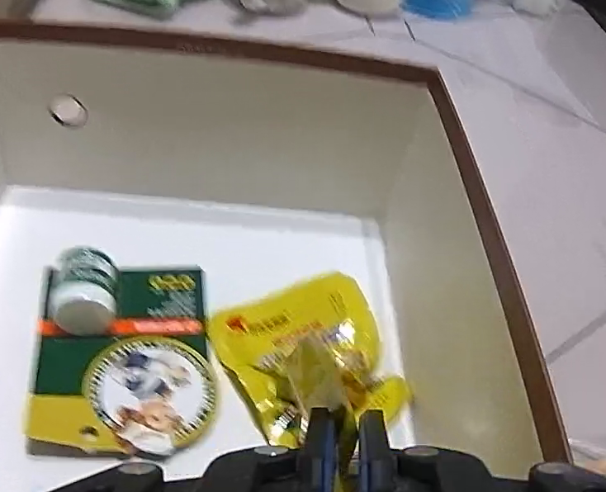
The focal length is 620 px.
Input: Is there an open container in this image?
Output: yes
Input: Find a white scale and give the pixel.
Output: I can't find the white scale in this picture.
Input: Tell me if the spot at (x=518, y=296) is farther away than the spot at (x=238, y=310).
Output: no
